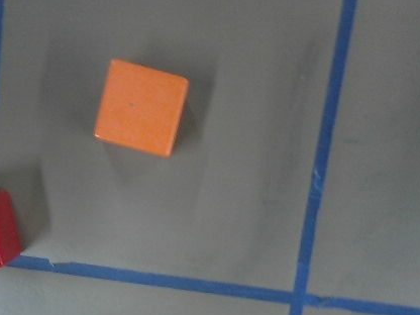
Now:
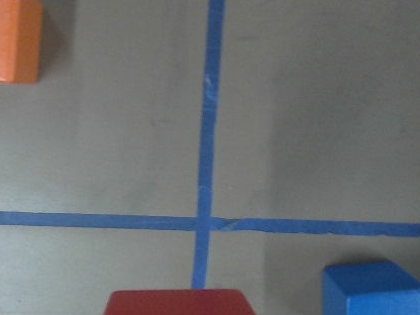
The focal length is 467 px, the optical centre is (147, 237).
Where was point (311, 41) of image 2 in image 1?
[406, 151]
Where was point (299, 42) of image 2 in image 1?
[396, 151]
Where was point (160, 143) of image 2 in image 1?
[268, 222]
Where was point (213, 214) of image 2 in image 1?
[308, 290]
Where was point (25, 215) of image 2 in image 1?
[135, 274]
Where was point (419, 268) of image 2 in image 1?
out of view
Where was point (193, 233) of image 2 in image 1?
[288, 306]
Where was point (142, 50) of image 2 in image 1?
[264, 142]
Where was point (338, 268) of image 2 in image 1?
out of view
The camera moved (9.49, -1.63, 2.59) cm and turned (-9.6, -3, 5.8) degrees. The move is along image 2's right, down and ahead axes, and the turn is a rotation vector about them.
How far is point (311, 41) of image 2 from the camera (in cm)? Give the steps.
In image 1: (406, 151)
Lens distortion: small
Corrected for the turn = (406, 151) rotated by (9.6, 3, -5.8) degrees = (439, 33)
Parallax in x = 439 − 311 = 128 px
Pixels from centre = 439 − 147 = 292 px
Depth = (focal length × move right − pixels from centre × move ahead) ÷ parallax = (467 × 9.49 − 292 × 2.59) ÷ 128 = (4431.83 − 756.28) ÷ 128 = 3675.55 ÷ 128 = 28.7 cm
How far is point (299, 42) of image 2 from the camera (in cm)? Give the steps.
In image 1: (396, 151)
Lens distortion: small
Corrected for the turn = (396, 151) rotated by (9.6, 3, -5.8) degrees = (428, 34)
Parallax in x = 428 − 299 = 129 px
Pixels from centre = 428 − 147 = 281 px
Depth = (focal length × move right − pixels from centre × move ahead) ÷ parallax = (467 × 9.49 − 281 × 2.59) ÷ 129 = (4431.83 − 727.79) ÷ 129 = 3704.04 ÷ 129 = 28.7 cm
